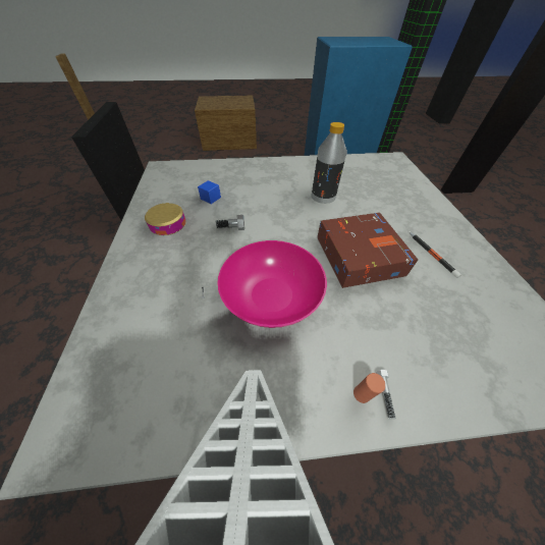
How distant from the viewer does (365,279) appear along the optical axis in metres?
0.46

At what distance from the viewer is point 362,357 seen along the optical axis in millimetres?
381

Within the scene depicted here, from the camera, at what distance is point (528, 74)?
128.6 cm

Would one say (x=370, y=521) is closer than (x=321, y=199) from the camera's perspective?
No

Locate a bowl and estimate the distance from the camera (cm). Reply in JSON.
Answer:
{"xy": [272, 283], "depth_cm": 46.8}

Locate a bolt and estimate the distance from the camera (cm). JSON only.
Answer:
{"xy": [387, 394], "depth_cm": 33.5}

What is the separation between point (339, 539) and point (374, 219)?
896mm

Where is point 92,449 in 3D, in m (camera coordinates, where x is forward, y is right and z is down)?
(0.301, -0.229, 0.225)

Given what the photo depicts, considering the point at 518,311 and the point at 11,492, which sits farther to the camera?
the point at 518,311

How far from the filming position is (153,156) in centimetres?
215.1

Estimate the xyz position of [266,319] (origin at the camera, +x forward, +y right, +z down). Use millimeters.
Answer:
(411, -11, 80)

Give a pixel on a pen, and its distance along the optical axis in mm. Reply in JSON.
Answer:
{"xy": [436, 256], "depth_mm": 514}

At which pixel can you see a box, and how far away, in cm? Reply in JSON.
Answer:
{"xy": [365, 250], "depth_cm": 46.3}

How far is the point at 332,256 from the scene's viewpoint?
487 mm

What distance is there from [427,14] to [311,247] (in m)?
2.05

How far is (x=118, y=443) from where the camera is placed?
1.003 feet

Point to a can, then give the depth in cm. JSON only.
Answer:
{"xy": [165, 219], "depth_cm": 54.1}

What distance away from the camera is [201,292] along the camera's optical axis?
0.46 meters

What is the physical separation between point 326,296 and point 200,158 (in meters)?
2.12

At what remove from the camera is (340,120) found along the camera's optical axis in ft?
4.23

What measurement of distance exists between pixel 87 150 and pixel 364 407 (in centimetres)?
136.4

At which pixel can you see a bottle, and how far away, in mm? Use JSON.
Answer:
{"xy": [329, 165], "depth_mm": 568}

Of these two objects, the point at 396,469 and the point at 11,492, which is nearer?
the point at 11,492
